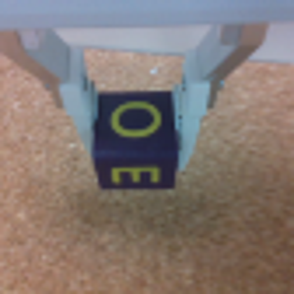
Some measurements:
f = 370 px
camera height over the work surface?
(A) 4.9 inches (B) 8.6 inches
B

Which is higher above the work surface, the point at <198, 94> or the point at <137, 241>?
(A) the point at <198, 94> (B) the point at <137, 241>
A

